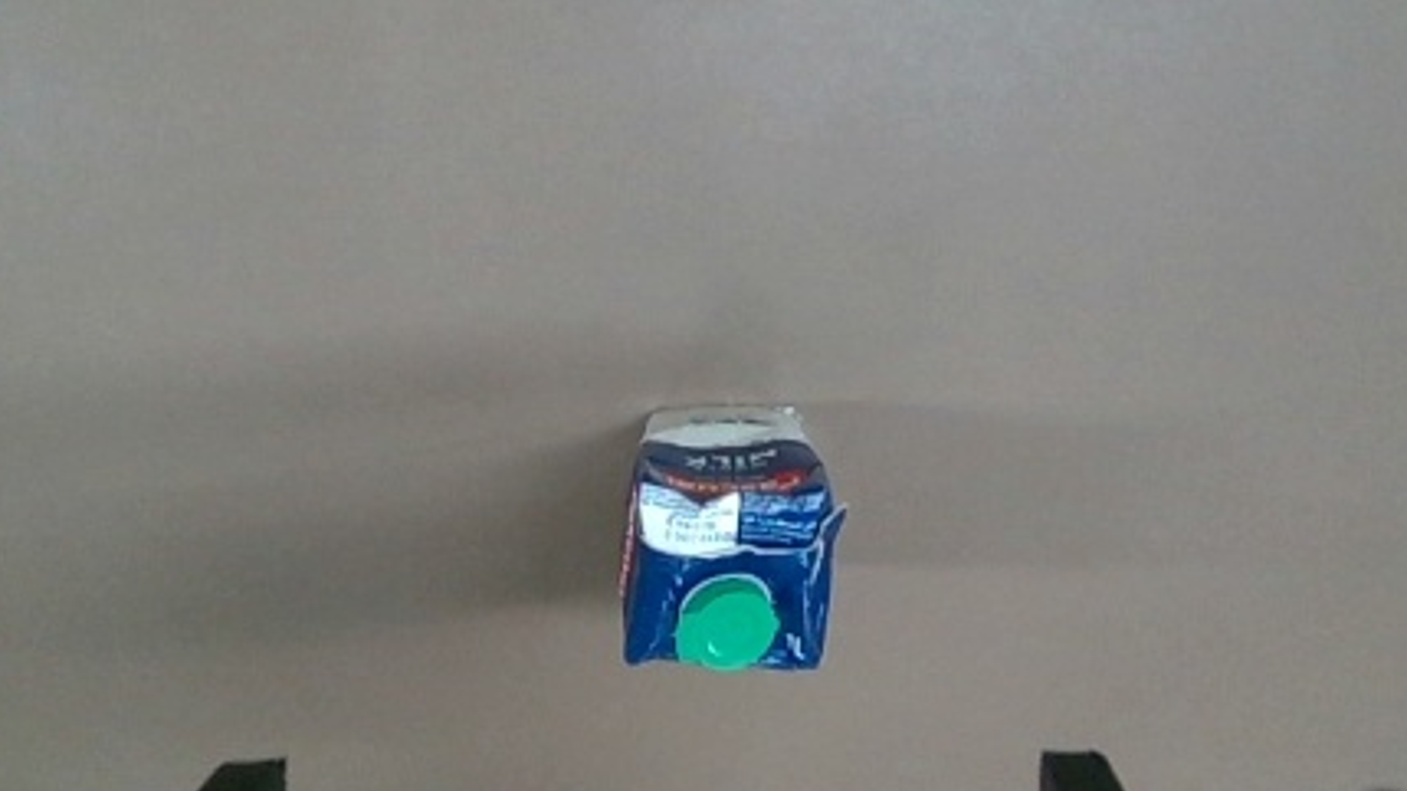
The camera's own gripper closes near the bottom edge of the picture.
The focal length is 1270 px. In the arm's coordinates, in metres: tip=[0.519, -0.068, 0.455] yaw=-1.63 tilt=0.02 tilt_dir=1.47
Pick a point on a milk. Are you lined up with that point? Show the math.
Milk: at (733, 579)
Where the gripper would land: (734, 328)
Offset right in the picture ≈ 0.002 m
Offset up in the picture ≈ -0.059 m
Picture right, in the arm's axes = (cos(yaw), sin(yaw)) = (cos(-1.63), sin(-1.63)) = (-0.059, -0.998)
Picture up, in the arm's axes = (-sin(yaw), cos(yaw)) = (0.998, -0.059)
Move = offset right × picture right + offset up × picture up = 0.002 × (-0.059, -0.998) + (-0.059) × (0.998, -0.059) = (-0.059, 0.001) m
Target = tip + move = (0.519, -0.068) + (-0.059, 0.001) = (0.460, -0.067) m
Length of the move = √((-0.059)² + 0.001²) = 0.059 m
Lined up (within 0.02 m)? 0.059 ≥ 0.02, so no
